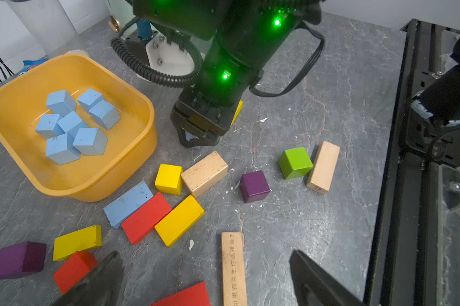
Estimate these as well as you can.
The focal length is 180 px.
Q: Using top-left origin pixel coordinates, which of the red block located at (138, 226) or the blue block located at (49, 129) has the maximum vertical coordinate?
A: the red block
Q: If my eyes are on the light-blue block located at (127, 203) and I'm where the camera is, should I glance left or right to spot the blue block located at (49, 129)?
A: left
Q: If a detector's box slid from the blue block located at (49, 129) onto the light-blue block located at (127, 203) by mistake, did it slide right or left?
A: right
